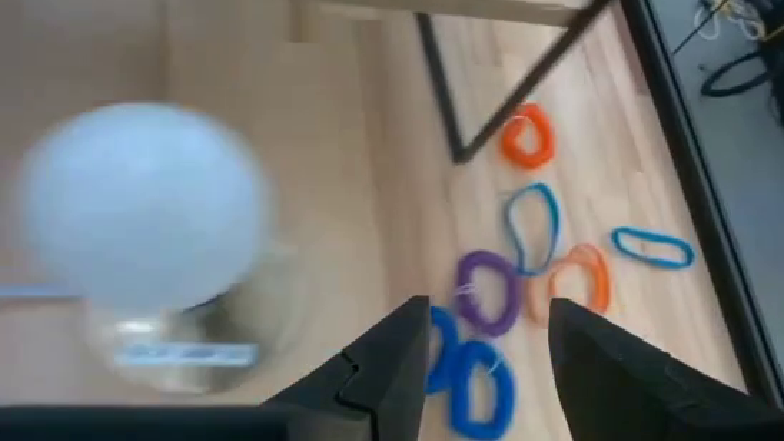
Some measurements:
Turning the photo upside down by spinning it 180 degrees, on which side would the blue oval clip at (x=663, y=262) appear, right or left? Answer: left
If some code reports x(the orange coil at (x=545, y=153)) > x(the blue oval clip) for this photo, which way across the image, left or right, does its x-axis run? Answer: left
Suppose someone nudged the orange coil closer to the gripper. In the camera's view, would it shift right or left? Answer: left
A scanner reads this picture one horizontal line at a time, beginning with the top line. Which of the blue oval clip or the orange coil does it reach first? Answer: the orange coil
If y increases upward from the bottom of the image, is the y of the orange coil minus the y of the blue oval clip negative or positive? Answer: positive
